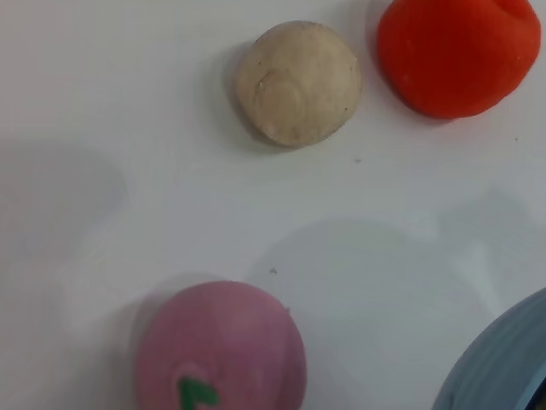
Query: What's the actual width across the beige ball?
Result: Somewhere near 5.7 cm.
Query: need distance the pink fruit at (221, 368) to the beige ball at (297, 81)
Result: My estimate is 12.9 cm.
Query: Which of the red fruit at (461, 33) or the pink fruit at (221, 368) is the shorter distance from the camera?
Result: The pink fruit, I think.
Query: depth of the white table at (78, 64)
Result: Its depth is about 29.8 cm.
